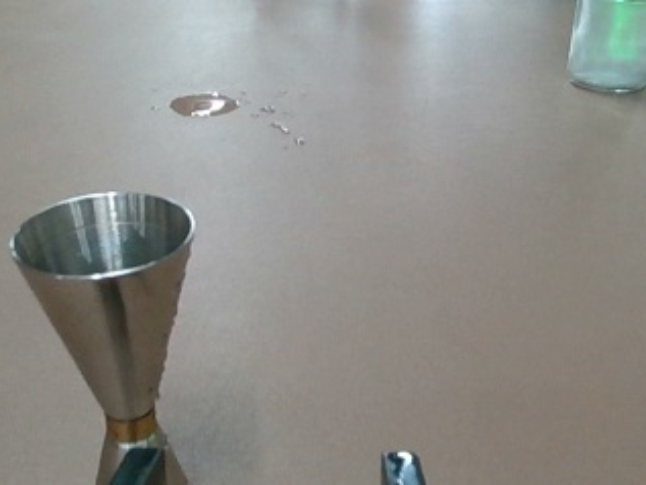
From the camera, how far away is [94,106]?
2.193 ft

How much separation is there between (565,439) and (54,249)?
0.680 ft

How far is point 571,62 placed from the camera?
735 millimetres

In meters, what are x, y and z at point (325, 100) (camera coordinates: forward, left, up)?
(0.685, -0.002, 0.123)

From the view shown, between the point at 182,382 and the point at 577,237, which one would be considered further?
the point at 577,237

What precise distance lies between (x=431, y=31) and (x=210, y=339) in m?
0.643

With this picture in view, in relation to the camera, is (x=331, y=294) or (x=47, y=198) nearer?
(x=331, y=294)

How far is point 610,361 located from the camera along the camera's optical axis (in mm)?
356

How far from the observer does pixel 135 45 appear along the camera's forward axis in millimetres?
848

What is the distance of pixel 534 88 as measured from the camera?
2.360 ft

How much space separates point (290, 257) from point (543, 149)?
0.802ft

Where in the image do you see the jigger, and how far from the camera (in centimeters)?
[113, 337], 20.3 centimeters

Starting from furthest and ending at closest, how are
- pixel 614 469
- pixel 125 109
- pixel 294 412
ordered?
pixel 125 109, pixel 294 412, pixel 614 469

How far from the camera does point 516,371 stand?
0.349m

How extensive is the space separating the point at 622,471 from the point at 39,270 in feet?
0.721

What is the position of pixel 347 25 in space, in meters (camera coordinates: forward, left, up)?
(0.945, -0.029, 0.262)

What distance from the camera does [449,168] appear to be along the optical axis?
55.4 centimetres

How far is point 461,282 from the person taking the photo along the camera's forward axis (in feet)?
1.367
